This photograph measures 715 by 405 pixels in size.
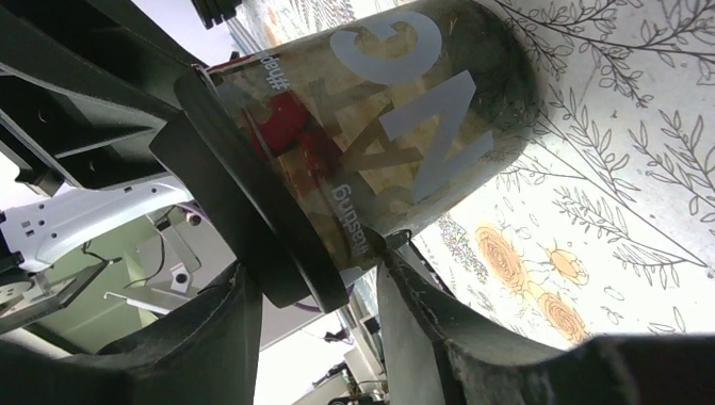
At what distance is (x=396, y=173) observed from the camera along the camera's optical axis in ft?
0.413

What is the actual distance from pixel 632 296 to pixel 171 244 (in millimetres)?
873

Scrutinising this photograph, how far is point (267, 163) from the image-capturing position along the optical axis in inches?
4.43

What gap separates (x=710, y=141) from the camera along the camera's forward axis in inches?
4.13

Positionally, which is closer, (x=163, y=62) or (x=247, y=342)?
(x=247, y=342)

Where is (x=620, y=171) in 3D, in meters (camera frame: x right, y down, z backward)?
(0.073, -0.009, -0.134)

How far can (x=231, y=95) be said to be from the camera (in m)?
0.116

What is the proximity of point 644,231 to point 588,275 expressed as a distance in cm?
4.3

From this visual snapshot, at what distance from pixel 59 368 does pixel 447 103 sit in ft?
0.377

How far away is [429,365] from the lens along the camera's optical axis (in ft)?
0.222

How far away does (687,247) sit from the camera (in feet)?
0.417

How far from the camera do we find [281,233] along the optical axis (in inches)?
4.34

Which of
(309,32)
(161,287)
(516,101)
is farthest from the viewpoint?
(161,287)

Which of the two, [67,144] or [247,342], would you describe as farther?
[67,144]

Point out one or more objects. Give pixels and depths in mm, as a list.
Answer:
- cup (403, 117): 125 mm

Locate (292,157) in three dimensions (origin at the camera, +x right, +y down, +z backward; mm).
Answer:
(-16, -11, -115)

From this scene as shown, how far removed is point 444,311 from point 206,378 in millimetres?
46

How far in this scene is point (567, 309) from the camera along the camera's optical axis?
20.6 centimetres
